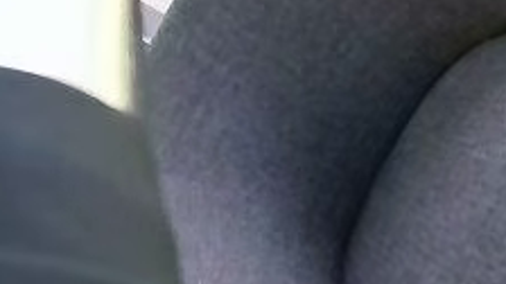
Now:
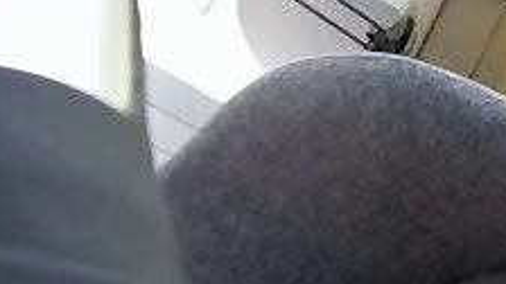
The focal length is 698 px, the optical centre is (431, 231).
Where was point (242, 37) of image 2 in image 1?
out of view
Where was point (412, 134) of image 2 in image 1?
out of view
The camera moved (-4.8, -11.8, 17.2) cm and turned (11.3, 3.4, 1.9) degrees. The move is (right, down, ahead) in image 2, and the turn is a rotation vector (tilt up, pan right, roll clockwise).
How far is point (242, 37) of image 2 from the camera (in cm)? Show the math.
In image 1: out of view, so can't triangulate
Estimated depth ≈ 175.5 cm
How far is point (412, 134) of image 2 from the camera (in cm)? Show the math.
In image 1: out of view, so can't triangulate
Estimated depth ≈ 66.2 cm
